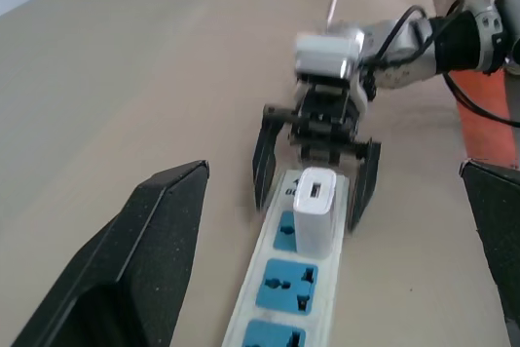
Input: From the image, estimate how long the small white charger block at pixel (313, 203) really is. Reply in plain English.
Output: The estimate for the length of the small white charger block at pixel (313, 203) is 0.06 m.
